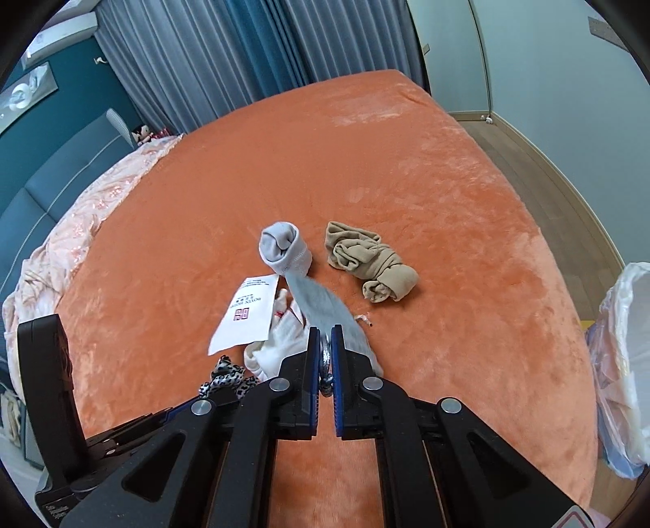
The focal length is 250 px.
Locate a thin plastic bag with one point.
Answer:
(625,365)

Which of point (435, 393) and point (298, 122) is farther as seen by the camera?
point (298, 122)

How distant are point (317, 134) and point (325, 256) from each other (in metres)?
0.404

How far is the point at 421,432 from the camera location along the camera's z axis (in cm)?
6.3

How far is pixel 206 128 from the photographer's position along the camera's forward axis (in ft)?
3.888

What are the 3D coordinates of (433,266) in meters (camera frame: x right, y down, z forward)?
(0.111, -0.006, 0.246)

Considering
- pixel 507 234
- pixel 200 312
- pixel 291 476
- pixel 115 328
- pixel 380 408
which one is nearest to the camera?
pixel 380 408

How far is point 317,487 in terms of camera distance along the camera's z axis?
14.9cm

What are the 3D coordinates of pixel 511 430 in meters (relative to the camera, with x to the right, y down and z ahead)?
(0.146, 0.125, 0.129)

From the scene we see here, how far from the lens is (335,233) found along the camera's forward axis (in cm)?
24.4

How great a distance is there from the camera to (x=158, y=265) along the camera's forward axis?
0.418 m

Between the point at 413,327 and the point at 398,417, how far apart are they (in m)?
0.164

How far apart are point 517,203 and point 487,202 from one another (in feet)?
0.182

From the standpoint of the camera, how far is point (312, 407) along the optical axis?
2.87 inches

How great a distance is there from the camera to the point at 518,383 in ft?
0.491

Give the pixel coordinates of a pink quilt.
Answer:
[81, 227]

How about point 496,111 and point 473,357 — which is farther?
point 496,111

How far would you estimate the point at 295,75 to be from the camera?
1.365 meters

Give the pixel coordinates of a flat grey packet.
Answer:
(321, 305)

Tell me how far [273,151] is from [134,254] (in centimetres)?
43.8

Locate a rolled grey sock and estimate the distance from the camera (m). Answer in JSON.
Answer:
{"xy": [284, 247], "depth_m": 0.260}
